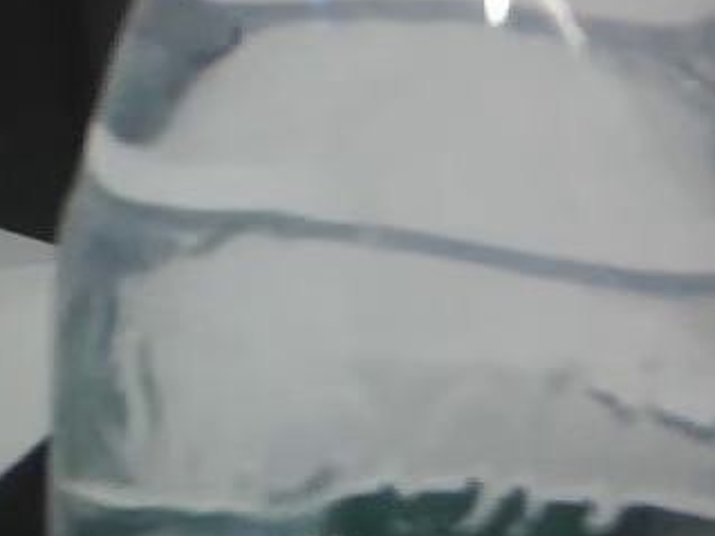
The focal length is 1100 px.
**Camera-wise, point (615, 41) or point (565, 162), which is closer?**
Point (565, 162)

**If you stretched a string from point (633, 303) straight to point (122, 205), how long would it be?**
Roughly 12.2cm

**From this vantage point, how far off is point (117, 187)?**
Roughly 26.8cm

**In three-dimensional space, how far apart are point (565, 162) and point (615, 41)?**
Roughly 6.8cm

**Point (633, 303) or point (548, 108), farther from camera?**
Point (548, 108)

**What's the range from the camera to point (10, 57)?**
Roughly 23.1cm

